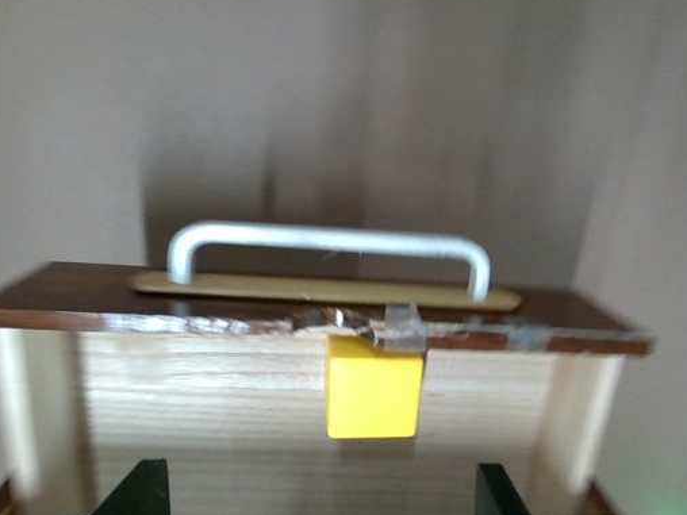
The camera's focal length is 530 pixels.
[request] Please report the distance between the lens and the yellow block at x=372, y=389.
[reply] 280 millimeters.
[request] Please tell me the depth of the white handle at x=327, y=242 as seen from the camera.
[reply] 279 millimeters.
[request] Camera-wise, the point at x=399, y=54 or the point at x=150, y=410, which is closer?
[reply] The point at x=150, y=410.
